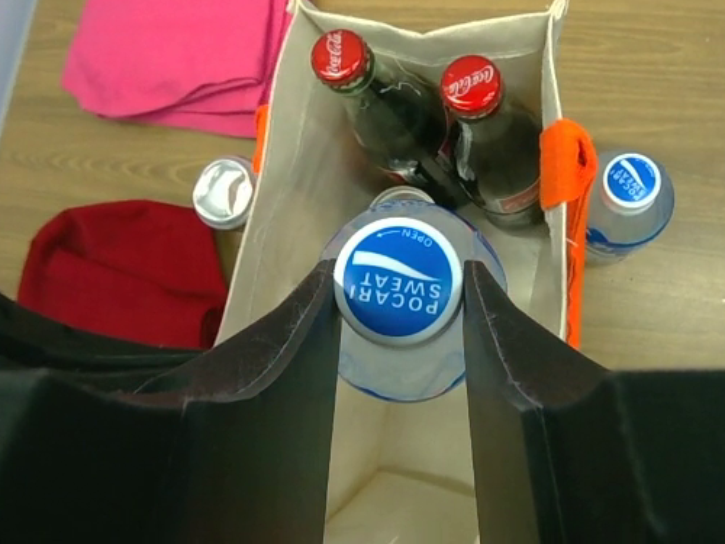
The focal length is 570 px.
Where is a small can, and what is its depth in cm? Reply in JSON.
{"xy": [224, 192], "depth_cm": 41.8}
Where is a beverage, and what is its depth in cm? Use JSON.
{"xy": [498, 138], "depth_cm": 28.9}
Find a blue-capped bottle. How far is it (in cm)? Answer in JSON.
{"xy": [632, 189], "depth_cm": 29.7}
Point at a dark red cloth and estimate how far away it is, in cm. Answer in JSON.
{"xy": [126, 269], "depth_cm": 56.7}
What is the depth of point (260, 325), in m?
0.099
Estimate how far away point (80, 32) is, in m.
0.638
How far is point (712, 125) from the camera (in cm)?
49.2
